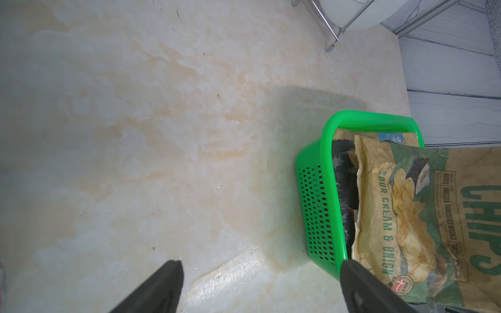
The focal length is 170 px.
- Is the fingertip distance to the tan CHIPS bag near <427, 244> shorter than 0.6 m? Return a boolean.
- true
- To get my fingers lined up with the green basket near <324, 230>, which way and how far do I move sideways? (Unit: meters)
- right by 0.096 m
- What distance along the pointing axis separates the jaws from the green basket near <324, 230>? (Unit: meters)
- roughly 0.119 m
